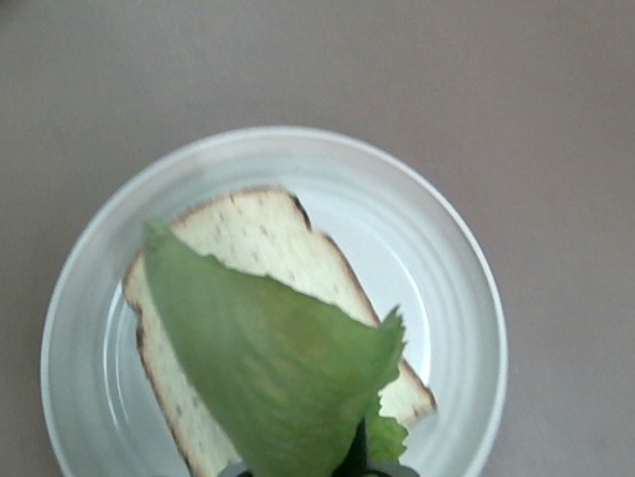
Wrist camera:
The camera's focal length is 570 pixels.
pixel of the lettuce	x=280, y=373
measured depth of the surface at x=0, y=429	10.3 in.
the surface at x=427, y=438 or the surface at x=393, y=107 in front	The surface at x=427, y=438.
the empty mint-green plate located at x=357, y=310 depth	Not found.
